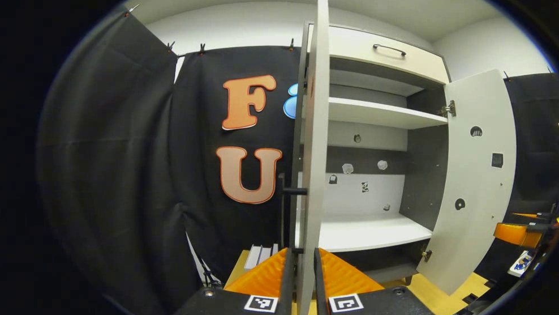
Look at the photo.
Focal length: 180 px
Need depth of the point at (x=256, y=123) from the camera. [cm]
~42 cm
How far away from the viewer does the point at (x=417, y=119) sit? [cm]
~22 cm
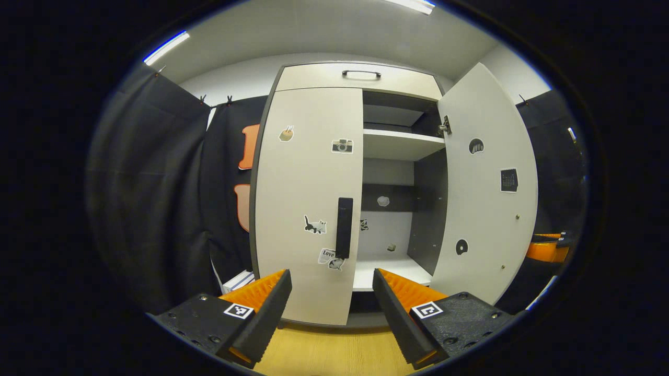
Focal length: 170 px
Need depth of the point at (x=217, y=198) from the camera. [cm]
~85 cm
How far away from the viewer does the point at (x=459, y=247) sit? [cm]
~31 cm
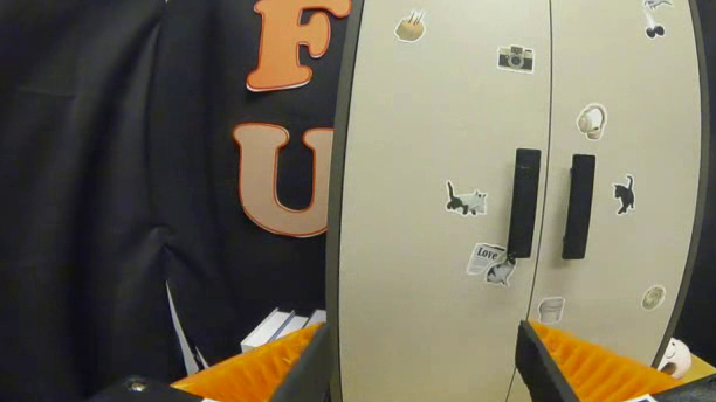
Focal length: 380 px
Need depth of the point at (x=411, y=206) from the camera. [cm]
~46 cm
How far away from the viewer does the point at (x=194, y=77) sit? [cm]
~96 cm
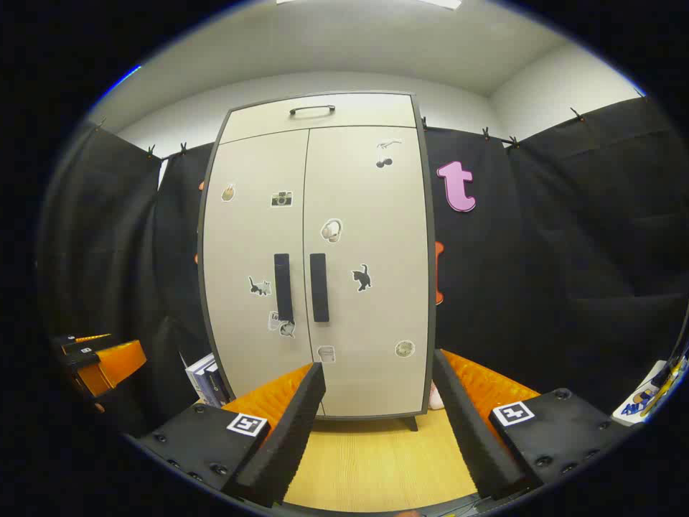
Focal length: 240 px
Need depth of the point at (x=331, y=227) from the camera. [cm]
~47 cm
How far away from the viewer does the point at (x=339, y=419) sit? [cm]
~48 cm
